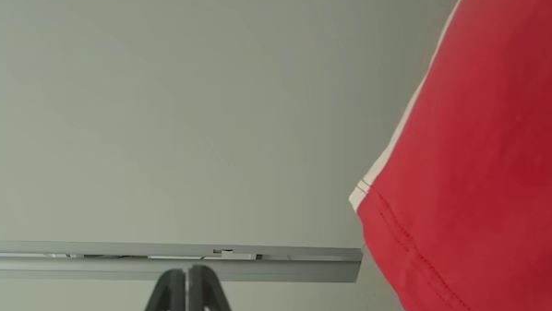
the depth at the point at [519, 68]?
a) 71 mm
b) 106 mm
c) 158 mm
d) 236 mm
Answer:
c) 158 mm
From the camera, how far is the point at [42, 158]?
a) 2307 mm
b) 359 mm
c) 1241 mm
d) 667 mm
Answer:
d) 667 mm
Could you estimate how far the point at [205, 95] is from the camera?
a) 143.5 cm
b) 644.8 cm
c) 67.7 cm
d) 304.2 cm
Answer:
c) 67.7 cm
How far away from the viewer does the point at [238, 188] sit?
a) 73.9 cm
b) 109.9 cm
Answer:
a) 73.9 cm
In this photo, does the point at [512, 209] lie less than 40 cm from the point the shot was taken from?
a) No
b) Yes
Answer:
b) Yes
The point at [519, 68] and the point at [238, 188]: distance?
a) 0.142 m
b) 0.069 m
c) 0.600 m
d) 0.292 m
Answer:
c) 0.600 m
